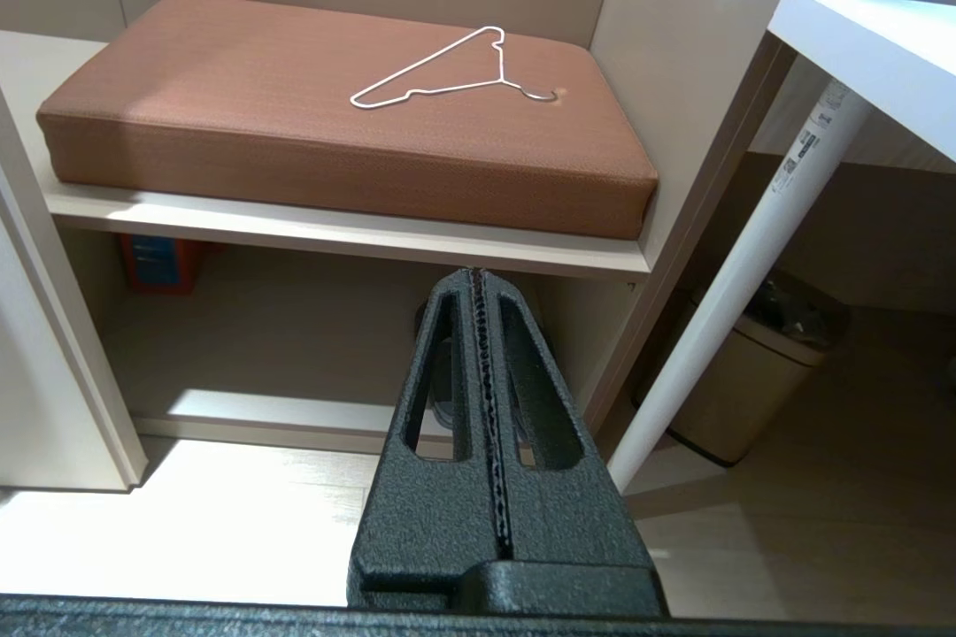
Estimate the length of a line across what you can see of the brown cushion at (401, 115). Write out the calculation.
Actual size ≈ 66.0 cm
Edge pixels: (65, 81), (637, 140)
Size in the image = √((637 − 65)² + (140 − 81)²) = 575 px
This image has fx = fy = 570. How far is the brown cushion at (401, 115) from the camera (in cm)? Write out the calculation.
Distance from the camera = focal length × actual size ÷ size in the image = 570 × 66.0 ÷ 575 = 65.4 cm
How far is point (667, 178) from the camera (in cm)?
61.7
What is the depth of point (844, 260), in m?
1.262
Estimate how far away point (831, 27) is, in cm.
37.9
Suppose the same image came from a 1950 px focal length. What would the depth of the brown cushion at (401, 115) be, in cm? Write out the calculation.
Distance from the camera = focal length × actual size ÷ size in the image = 1950 × 66.0 ÷ 575 = 223.8 cm
